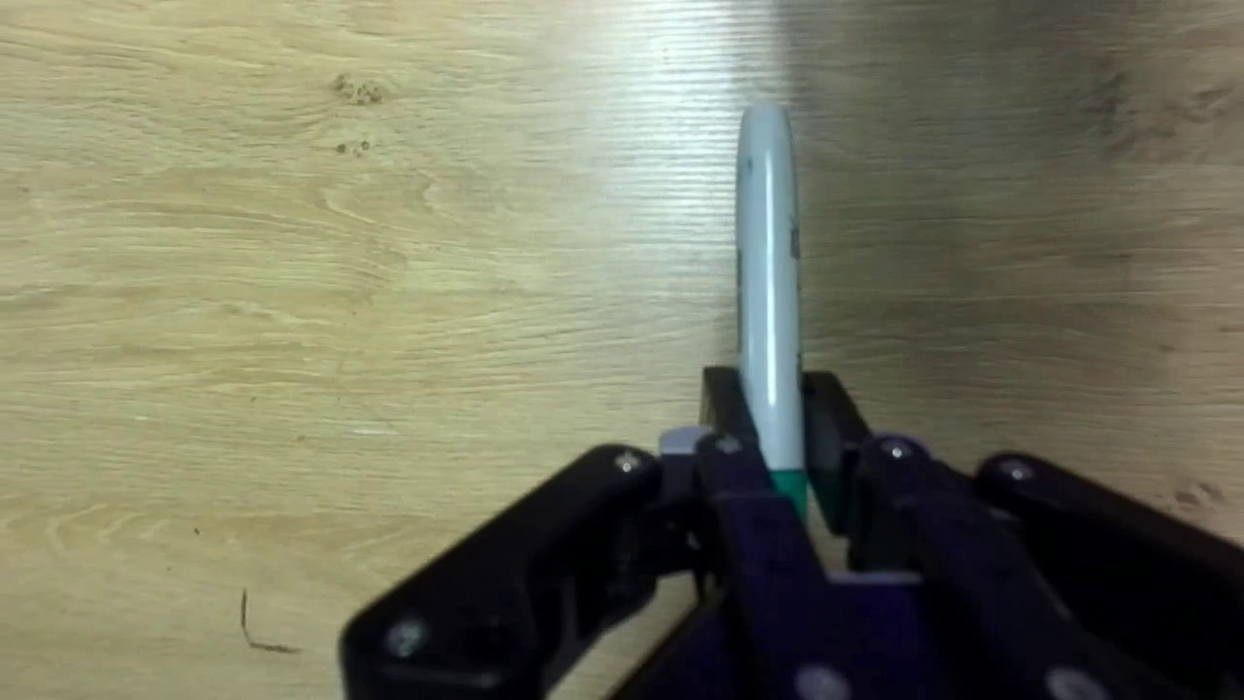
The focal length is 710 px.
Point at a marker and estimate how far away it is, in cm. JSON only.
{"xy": [766, 202], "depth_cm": 17.0}
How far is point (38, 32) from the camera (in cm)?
34.7
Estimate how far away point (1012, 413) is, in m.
0.298
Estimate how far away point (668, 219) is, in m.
0.315
